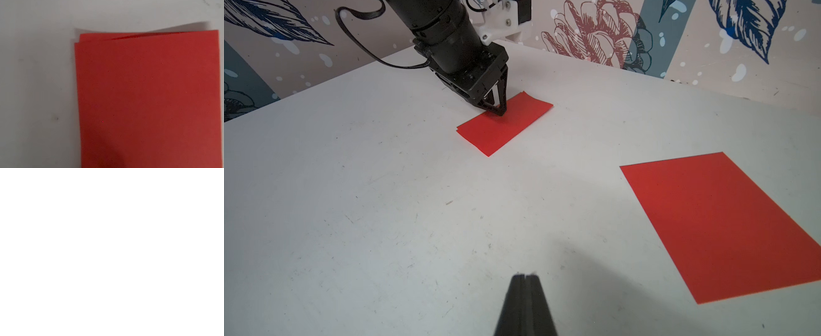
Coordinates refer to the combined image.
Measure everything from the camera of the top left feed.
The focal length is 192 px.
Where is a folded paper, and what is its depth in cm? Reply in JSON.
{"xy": [149, 131], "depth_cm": 9.7}
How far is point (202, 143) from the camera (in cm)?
9.8
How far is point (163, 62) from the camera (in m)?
0.097
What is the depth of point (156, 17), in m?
0.102
